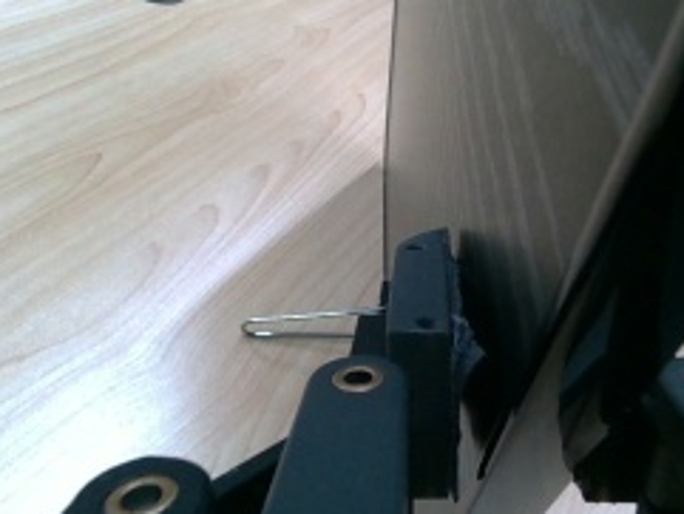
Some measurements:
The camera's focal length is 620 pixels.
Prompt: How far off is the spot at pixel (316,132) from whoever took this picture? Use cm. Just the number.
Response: 42.2

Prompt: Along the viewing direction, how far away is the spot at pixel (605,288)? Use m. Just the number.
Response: 0.059

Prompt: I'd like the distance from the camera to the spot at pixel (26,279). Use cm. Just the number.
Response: 29.7

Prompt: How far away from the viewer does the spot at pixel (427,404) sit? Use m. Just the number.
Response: 0.085

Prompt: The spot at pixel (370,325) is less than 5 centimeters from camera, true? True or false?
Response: False

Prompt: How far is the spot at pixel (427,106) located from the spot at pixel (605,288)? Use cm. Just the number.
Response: 15.7

